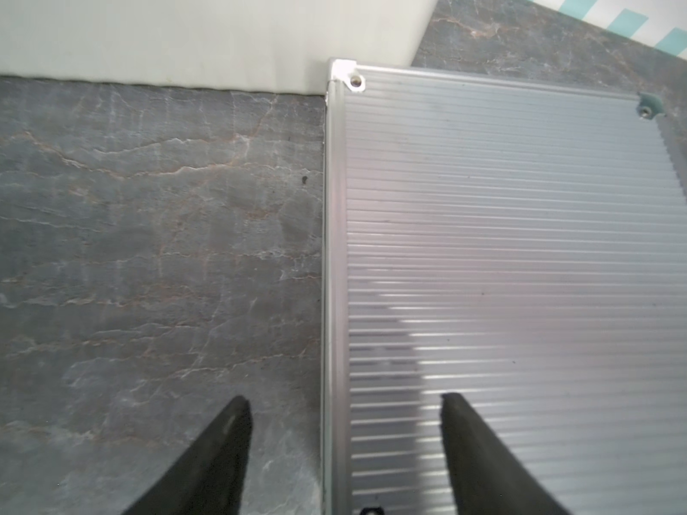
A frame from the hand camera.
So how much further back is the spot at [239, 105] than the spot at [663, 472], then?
0.089 metres
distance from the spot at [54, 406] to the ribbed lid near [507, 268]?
0.231 metres
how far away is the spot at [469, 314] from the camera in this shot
0.124 metres
